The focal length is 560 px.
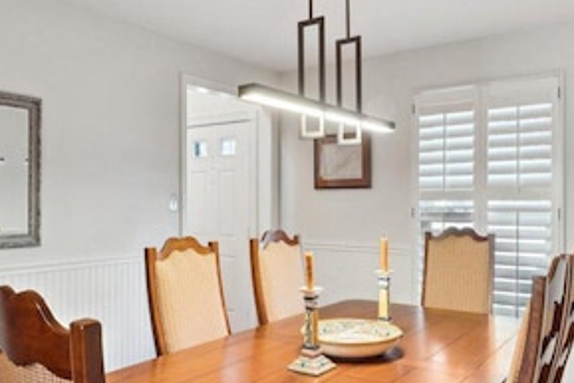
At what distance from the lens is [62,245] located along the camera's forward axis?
3.11m

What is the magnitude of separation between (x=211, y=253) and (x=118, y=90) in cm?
146

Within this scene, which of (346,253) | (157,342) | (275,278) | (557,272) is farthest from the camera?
(346,253)

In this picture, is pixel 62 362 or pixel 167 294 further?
pixel 167 294

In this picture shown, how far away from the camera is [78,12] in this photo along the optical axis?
318 cm

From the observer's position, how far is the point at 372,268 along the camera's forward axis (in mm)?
4101

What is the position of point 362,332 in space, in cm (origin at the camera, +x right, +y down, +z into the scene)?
(28, 52, 207)

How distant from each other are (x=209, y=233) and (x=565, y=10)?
326 centimetres

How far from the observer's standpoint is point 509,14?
3248 millimetres

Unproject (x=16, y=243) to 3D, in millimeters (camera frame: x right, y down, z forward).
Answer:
(-1383, 265, 2888)

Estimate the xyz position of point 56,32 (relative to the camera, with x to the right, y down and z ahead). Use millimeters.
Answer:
(-1261, -872, 3075)

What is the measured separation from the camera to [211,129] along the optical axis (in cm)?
501

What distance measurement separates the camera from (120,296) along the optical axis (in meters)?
3.40

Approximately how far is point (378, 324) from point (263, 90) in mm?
1022

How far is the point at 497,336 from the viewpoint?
7.23ft

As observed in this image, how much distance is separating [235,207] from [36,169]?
2.05m

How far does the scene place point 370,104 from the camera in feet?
13.6

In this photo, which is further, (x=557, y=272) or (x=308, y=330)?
(x=308, y=330)

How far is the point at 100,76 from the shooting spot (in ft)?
10.8

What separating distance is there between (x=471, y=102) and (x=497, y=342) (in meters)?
2.02

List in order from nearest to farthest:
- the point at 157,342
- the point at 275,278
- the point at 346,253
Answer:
the point at 157,342 < the point at 275,278 < the point at 346,253

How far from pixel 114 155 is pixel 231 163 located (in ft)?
5.13

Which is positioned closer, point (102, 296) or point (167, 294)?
point (167, 294)
